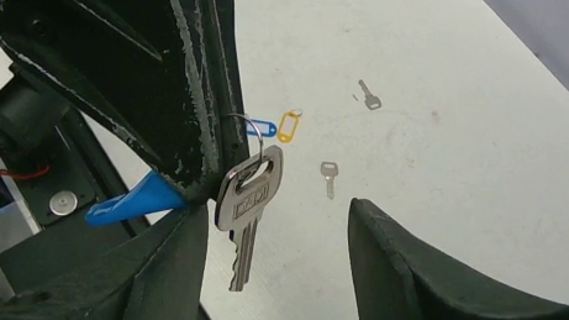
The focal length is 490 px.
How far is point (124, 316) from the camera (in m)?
0.069
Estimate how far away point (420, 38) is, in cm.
80.9
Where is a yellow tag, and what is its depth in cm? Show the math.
Position in the image: (290, 121)
Opposite edges: (283, 141), (294, 110)
Size in pixels = sqrt((294 - 283)^2 + (141 - 110)^2) = 33 px
Real size: about 4.8 cm
Distance from the camera = focal length * real size / size in pixels = 490 * 4.8 / 33 = 71.3 cm
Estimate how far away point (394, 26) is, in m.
0.807
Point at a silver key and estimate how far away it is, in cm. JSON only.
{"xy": [246, 192], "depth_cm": 12.7}
